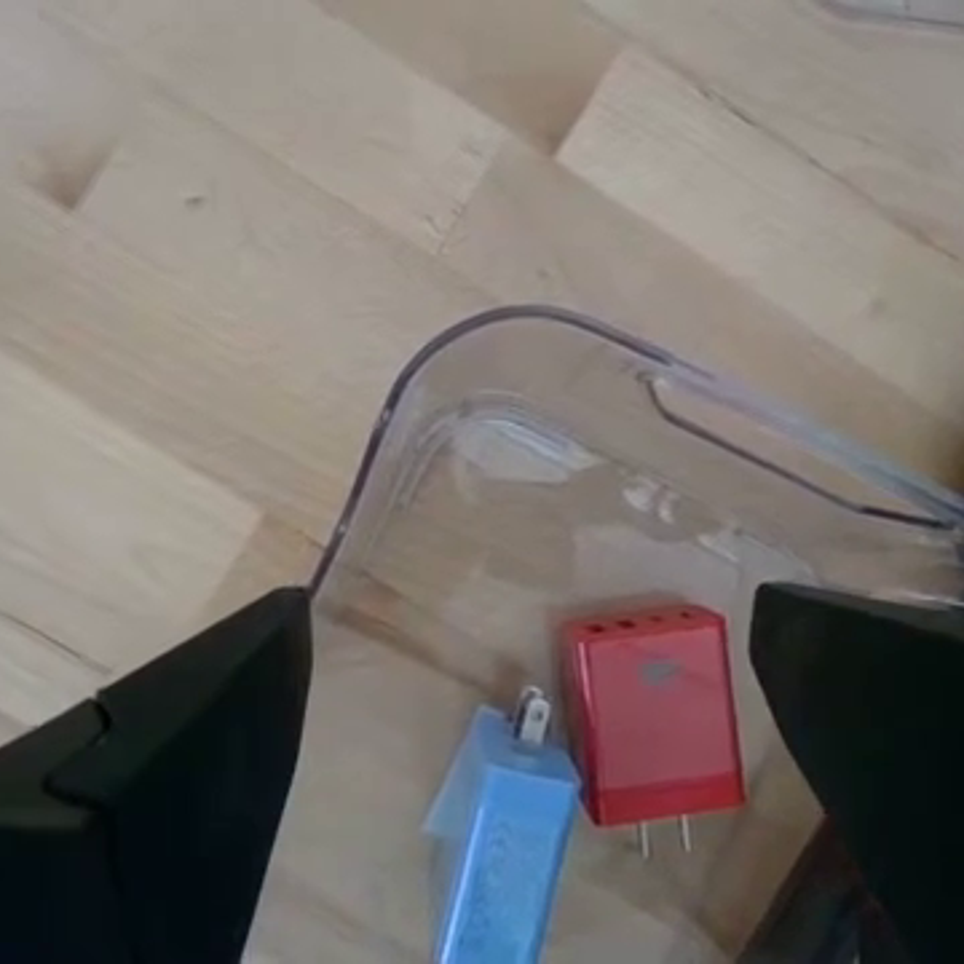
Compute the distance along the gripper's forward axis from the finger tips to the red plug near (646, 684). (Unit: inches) 4.8
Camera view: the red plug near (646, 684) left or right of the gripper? right
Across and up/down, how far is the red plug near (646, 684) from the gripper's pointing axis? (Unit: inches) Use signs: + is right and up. 1.7, -3.5
